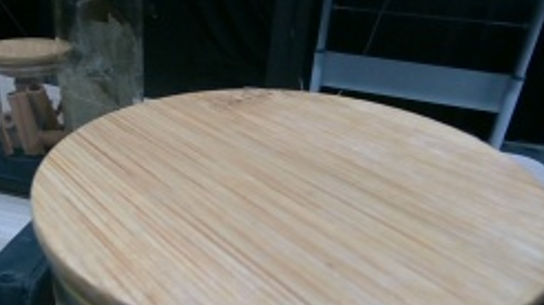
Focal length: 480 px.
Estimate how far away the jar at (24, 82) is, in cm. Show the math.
Real size: about 9.3 cm
Edge pixels: (24, 38), (24, 153)
Apparent size = 153 - 38 = 115 px
Depth = focal length * real size / apparent size = 480 * 9.3 / 115 = 38.8 cm
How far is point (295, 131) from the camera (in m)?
0.09
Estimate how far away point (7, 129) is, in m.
0.39
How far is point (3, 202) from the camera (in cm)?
37.5
